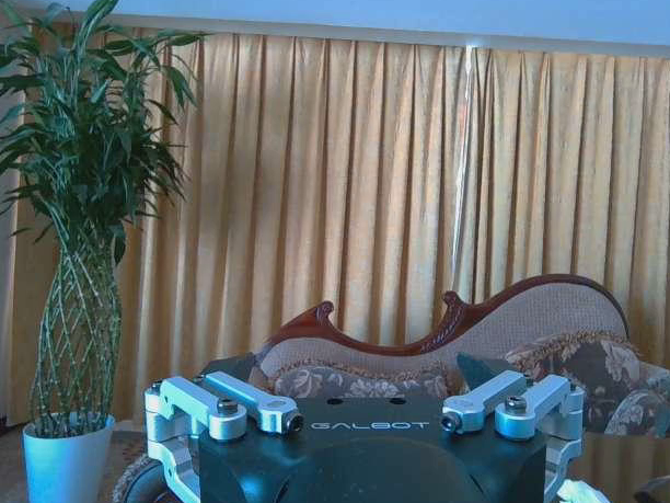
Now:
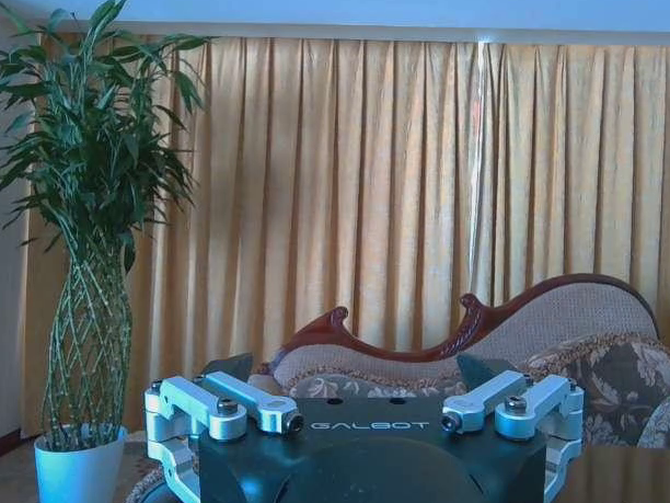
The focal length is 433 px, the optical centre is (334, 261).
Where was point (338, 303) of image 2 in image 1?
[324, 297]
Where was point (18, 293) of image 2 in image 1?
[5, 282]
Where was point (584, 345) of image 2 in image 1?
[556, 342]
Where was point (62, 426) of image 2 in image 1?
[51, 414]
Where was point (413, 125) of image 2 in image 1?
[401, 126]
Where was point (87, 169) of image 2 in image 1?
[79, 161]
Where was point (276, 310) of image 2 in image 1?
[263, 304]
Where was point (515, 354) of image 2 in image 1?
[492, 350]
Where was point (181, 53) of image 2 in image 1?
[173, 48]
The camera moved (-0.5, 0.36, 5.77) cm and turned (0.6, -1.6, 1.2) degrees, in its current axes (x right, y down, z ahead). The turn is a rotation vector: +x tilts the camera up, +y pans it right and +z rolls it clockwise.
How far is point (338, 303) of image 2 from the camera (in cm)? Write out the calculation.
In image 1: (324, 297)
Lens distortion: small
Without the rotation = (324, 297) rotated by (-0.6, 1.6, -1.2) degrees = (337, 302)
Disparity in x = 337 - 338 = -1 px, too small to triangulate
Depth by eye ~ 241.9 cm
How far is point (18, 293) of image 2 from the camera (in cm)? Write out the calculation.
In image 1: (5, 282)
Lens distortion: small
Without the rotation = (5, 282) rotated by (-0.6, 1.6, -1.2) degrees = (24, 293)
Disparity in x = 24 - 18 = 6 px, too small to triangulate
Depth by eye ~ 240.7 cm
